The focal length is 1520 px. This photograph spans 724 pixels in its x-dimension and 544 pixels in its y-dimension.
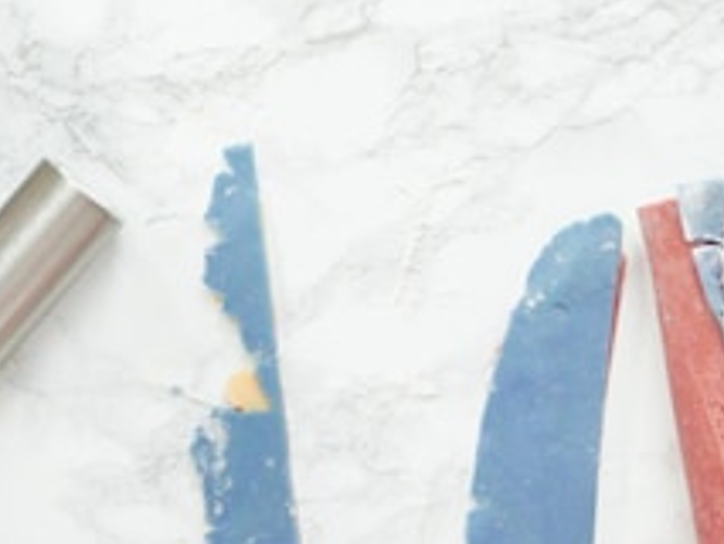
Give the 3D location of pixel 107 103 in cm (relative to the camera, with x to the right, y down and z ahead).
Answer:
(-14, -9, 87)

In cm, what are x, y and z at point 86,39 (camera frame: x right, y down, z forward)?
(-15, -13, 87)

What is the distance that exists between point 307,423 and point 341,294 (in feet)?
0.25

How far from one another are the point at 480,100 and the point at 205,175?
16 cm

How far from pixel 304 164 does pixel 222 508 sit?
0.65ft

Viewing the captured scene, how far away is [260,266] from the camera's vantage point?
86cm

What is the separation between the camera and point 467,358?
85 cm

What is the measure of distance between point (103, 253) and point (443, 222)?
0.19 metres

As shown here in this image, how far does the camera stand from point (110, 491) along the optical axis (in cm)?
88

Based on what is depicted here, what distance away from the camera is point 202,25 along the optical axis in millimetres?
863

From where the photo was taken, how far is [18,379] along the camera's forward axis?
89 cm

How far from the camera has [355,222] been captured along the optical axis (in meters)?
0.86

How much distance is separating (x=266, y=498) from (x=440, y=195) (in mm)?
195

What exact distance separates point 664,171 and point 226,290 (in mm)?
253

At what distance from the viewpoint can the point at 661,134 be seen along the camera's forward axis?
83 cm

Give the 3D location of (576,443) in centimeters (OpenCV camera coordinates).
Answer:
(12, 9, 83)

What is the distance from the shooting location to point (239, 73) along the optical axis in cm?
86

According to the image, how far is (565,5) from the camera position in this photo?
0.84 m
